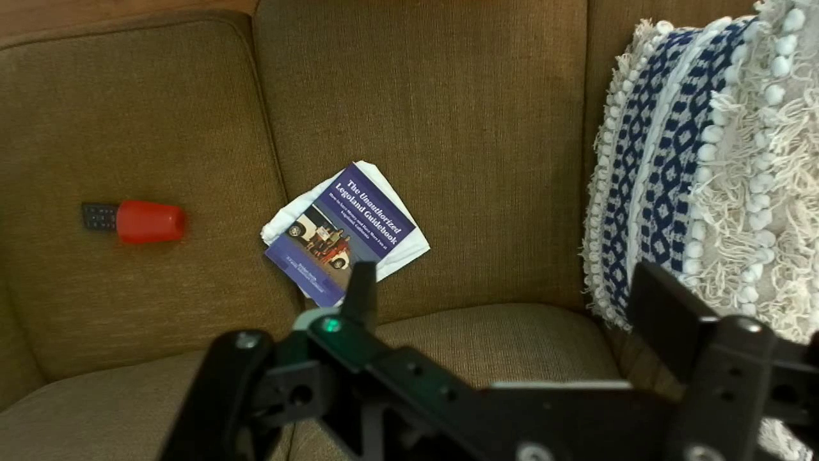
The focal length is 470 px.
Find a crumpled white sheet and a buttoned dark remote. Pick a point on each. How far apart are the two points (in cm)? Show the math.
Crumpled white sheet: pixel (406, 250), depth ~ 82.1 cm
Buttoned dark remote: pixel (98, 217), depth ~ 81.1 cm
Difference across the image ~ 53.4 cm
Depth difference = 82.1 - 81.1 = 1.0 cm
Straight-line distance = sqrt(difference across the image**2 + depth difference**2) = sqrt(53.4**2 + 1.0**2) = 53.4 cm
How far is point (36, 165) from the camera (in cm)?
82.6
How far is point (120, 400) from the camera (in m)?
0.835
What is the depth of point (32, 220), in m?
0.847
